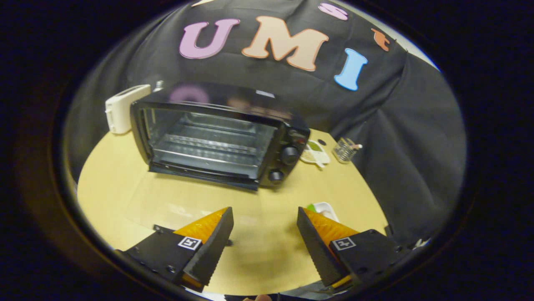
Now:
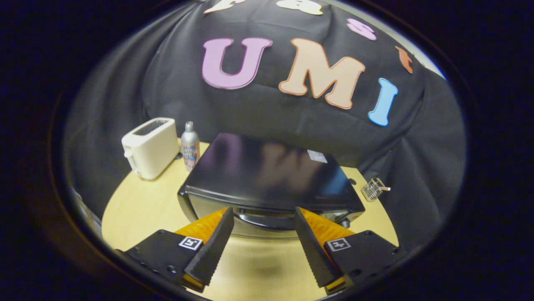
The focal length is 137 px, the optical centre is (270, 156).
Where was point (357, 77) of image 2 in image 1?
[320, 45]
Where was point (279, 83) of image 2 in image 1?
[242, 49]
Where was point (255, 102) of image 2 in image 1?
[221, 67]
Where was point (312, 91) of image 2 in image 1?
[273, 55]
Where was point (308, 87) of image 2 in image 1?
[269, 51]
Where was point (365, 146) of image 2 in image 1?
[334, 109]
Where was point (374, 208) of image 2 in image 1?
[348, 172]
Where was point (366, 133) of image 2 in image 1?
[334, 95]
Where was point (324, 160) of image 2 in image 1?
[272, 96]
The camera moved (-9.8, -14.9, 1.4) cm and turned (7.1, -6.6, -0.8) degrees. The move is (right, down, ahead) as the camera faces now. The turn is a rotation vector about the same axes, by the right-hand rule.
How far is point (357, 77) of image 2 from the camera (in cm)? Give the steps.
In image 1: (320, 45)
Lens distortion: too large to triangulate
Estimated depth ≈ 42.6 cm
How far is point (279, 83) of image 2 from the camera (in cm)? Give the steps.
In image 1: (242, 49)
Lens distortion: too large to triangulate
Estimated depth ≈ 48.3 cm
